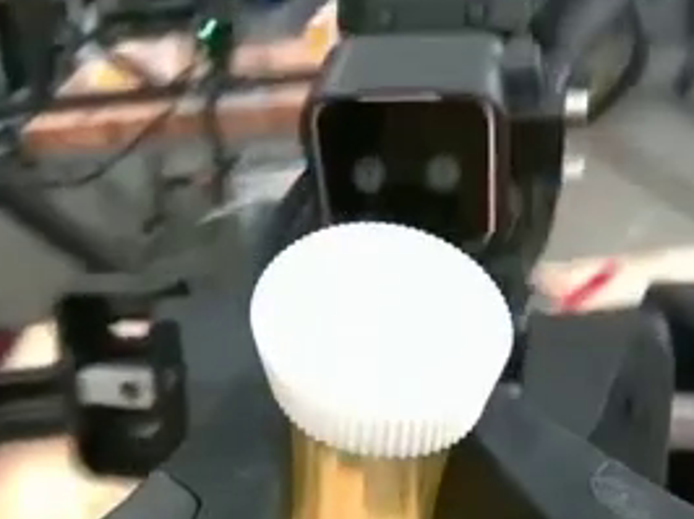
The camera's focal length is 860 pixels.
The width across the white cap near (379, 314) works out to 24 millimeters.
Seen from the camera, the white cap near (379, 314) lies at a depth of 80 millimeters.
